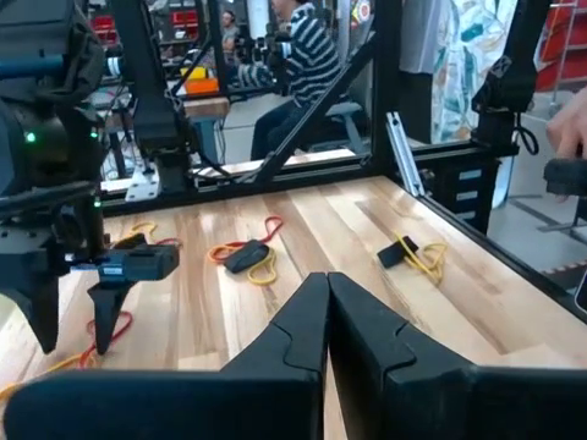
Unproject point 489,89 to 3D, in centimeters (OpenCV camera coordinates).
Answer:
(35.0, -23.2, 70.3)

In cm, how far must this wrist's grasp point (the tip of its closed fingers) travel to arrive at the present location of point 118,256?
27.1

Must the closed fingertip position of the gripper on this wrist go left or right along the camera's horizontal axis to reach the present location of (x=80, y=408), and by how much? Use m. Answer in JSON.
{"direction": "left", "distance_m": 0.029}

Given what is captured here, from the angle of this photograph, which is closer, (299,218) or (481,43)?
(299,218)

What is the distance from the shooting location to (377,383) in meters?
0.063

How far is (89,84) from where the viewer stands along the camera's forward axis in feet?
0.992

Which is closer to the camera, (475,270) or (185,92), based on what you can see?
(475,270)

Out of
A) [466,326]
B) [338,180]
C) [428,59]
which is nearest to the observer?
[466,326]

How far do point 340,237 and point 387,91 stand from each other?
283mm

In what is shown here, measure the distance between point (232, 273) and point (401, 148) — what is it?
14.22 inches

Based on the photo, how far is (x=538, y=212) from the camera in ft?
7.515

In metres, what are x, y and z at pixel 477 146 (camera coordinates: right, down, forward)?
(0.348, -0.140, 0.748)

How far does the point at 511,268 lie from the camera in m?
0.436

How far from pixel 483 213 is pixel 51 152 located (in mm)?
741

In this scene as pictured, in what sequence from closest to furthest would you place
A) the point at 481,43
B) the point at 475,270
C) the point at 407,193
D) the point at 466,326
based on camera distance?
1. the point at 466,326
2. the point at 475,270
3. the point at 407,193
4. the point at 481,43

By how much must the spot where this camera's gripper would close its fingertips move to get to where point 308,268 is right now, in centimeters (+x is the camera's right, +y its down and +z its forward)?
(0.8, 3.6, 35.3)

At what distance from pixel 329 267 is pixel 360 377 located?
1.284 ft

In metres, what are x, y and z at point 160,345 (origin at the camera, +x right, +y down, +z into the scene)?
(-0.122, 0.116, 0.363)

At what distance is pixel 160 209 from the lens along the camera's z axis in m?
0.641

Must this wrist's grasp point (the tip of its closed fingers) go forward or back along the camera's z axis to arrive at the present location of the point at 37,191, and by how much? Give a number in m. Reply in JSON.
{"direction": "forward", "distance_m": 0.156}

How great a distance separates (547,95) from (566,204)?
1815 millimetres

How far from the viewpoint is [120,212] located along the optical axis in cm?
63.0

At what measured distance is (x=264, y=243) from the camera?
487mm

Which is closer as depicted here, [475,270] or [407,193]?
[475,270]

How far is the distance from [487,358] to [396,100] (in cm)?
46.1

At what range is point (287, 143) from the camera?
2.153ft

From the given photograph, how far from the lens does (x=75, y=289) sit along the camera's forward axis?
0.455 m
